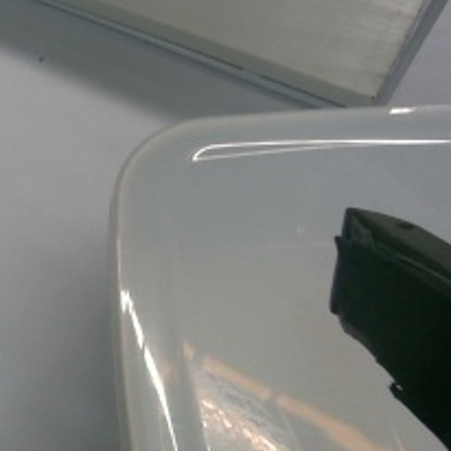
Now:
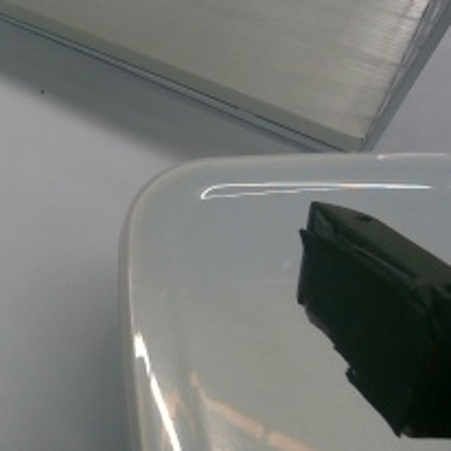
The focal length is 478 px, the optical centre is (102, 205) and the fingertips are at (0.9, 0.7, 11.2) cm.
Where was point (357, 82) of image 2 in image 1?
[370, 37]
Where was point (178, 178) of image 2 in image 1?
[169, 141]
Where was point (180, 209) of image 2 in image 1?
[173, 173]
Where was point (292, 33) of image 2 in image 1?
out of view
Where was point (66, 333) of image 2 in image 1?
[58, 311]
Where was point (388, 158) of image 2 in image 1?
[396, 113]
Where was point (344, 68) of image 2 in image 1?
[357, 24]
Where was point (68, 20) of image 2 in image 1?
out of view
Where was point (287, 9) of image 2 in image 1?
out of view
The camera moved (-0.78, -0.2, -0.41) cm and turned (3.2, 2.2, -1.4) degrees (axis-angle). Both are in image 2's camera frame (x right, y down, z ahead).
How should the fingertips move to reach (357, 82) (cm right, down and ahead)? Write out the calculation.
In image 1: (370, 37)
Lens distortion: small
Corrected for the turn = (370, 37) rotated by (-3.2, -2.2, 1.4) degrees = (346, 76)
Shift in x = 346 − 357 = -11 px
Pixels from centre = 346 − 102 = 244 px
Depth = (focal length × move right − pixels from centre × move ahead) ÷ shift = (478 × (-0.78) − 244 × (-0.41)) ÷ (-11) = (-372.84 − (-100.04)) ÷ (-11) = -272.8 ÷ (-11) = 24.8 cm
Right of the camera ≈ 13.4 cm
Down from the camera ≈ -6.5 cm
Offset = (right, down, depth) − fingertips = (13.4, -6.5, 24.8) − (0.9, 0.7, 11.2) = (12.5, -7.2, 13.6) cm
Between the fingers? no
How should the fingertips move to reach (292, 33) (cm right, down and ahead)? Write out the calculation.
In image 1: out of view, so can't triangulate
Depth by eye ≈ 26.7 cm
Right of the camera = (x − centre x) × depth ÷ focal length = (292 − 102) × 26.7 ÷ 478 = 10.6 cm
Down from the camera = (y − centre y) × depth ÷ focal length = (33 − 205) × 26.7 ÷ 478 = -9.6 cm
Offset = (right, down, depth) − fingertips = (10.6, -9.6, 26.7) − (0.9, 0.7, 11.2) = (9.7, -10.3, 15.5) cm
Between the fingers? no
